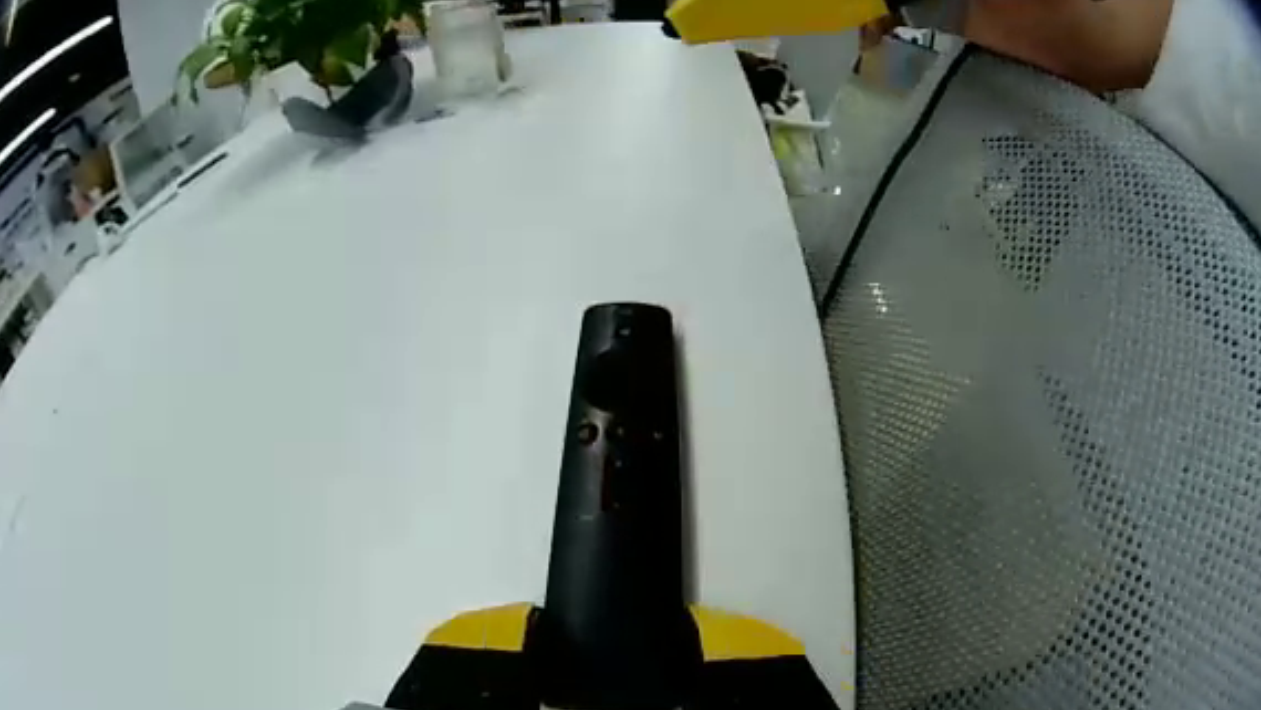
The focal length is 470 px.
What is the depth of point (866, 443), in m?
0.17
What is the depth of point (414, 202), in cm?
30.7
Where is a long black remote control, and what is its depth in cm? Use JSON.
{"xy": [616, 633], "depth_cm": 10.0}
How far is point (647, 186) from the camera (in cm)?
29.9
